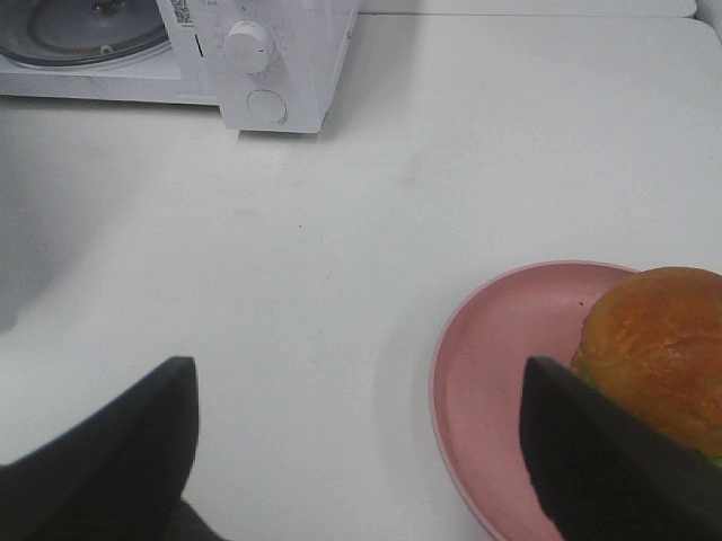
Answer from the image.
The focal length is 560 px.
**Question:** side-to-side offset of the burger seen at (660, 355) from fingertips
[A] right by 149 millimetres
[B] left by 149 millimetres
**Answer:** [A] right by 149 millimetres

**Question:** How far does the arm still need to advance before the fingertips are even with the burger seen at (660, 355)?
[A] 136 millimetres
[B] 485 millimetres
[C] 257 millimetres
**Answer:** [A] 136 millimetres

